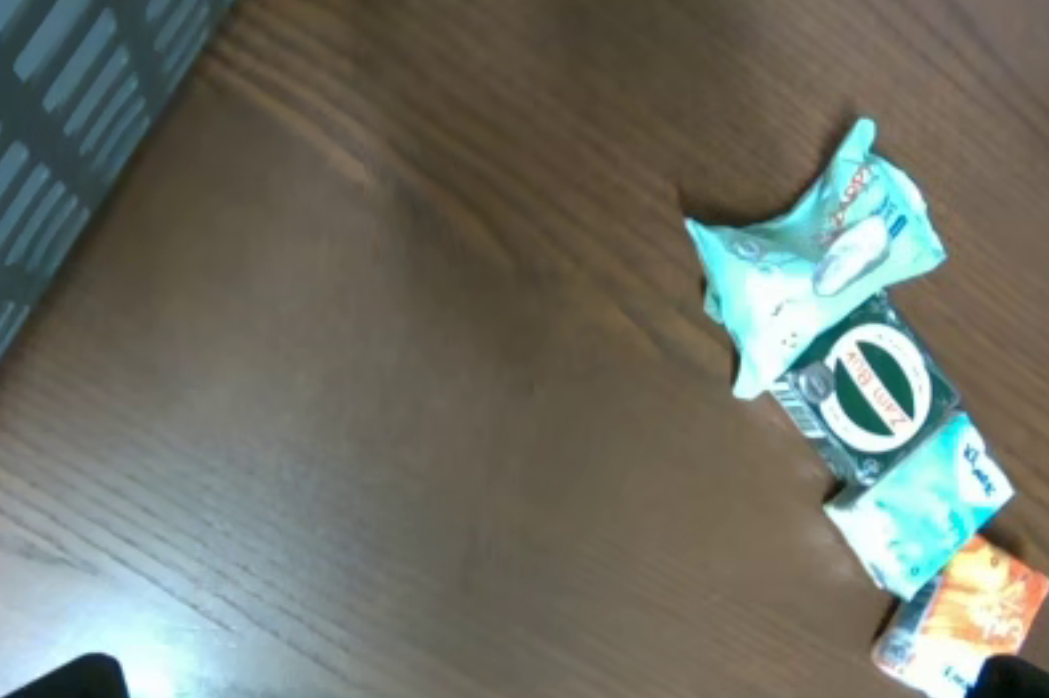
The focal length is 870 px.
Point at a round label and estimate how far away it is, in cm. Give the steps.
Location: (885, 388)
Edges: (876, 325), (876, 452)
Span in the image = 452 - 325 = 127 px
Physical span: about 5.6 cm
Distance from the camera = focal length * physical span / span in the image = 870 * 5.6 / 127 = 38.4 cm
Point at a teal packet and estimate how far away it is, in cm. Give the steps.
Location: (795, 269)
Edges: (711, 314), (920, 194)
Span in the image = sqrt((920 - 711)^2 + (314 - 194)^2) = 241 px
Physical span: about 10.6 cm
Distance from the camera = focal length * physical span / span in the image = 870 * 10.6 / 241 = 38.3 cm
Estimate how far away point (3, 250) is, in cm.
24.9
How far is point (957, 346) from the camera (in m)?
0.414
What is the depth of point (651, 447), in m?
0.377
